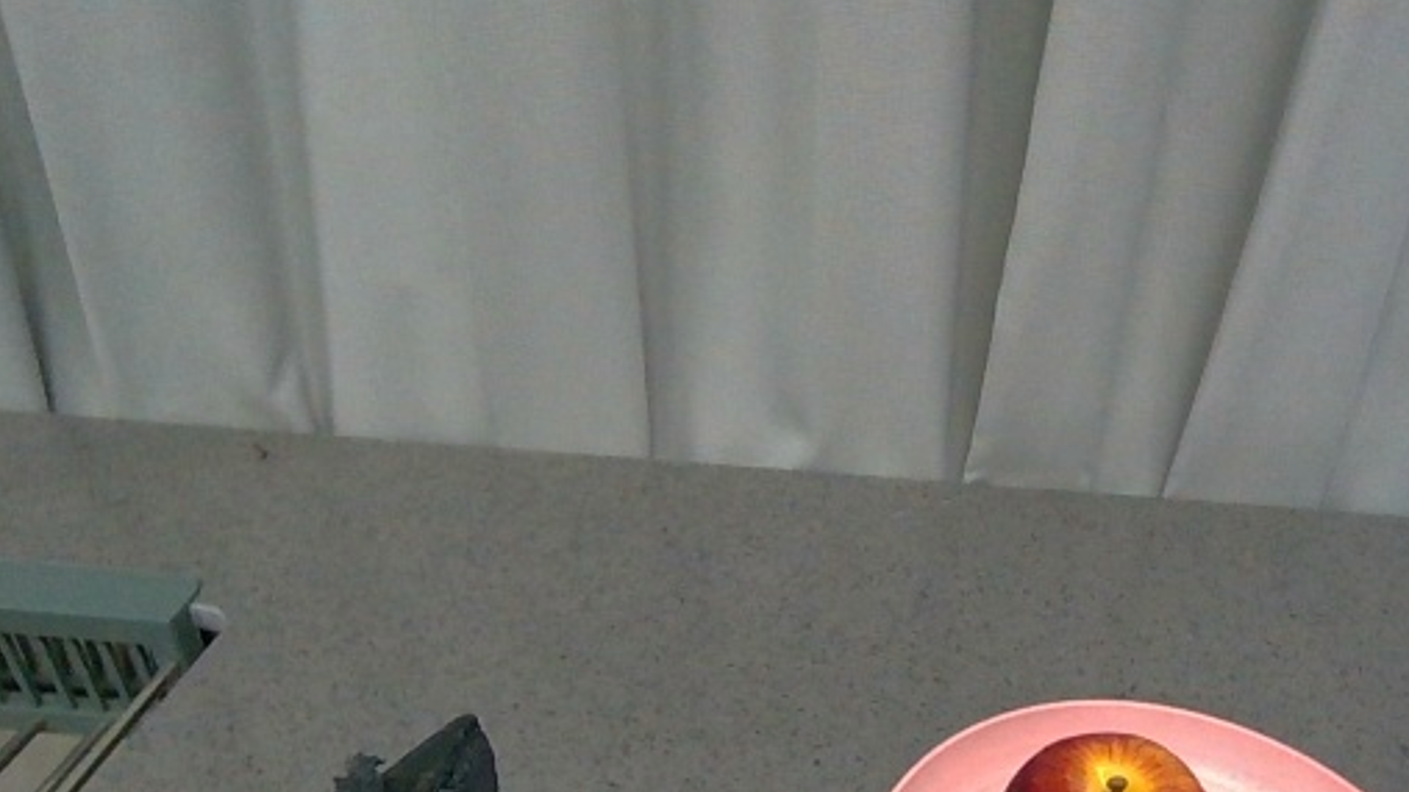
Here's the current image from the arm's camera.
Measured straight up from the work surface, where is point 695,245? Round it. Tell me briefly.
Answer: Its height is 14 cm.
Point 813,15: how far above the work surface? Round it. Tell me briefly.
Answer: It's 27 cm up.
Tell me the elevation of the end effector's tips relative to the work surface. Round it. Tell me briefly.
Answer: I'd estimate 28 cm.
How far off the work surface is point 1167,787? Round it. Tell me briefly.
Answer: Its height is 8 cm.
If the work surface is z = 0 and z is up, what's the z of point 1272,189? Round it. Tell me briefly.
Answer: Its height is 20 cm.
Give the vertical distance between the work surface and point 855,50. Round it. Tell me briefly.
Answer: Its height is 26 cm.
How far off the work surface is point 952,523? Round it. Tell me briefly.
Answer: It's 0 cm up.
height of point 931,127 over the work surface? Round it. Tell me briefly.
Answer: It's 22 cm up.
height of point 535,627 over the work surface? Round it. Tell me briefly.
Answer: Its height is 0 cm.
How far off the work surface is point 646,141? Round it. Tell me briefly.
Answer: Its height is 20 cm.
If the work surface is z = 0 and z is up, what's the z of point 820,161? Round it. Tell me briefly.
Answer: Its height is 20 cm.
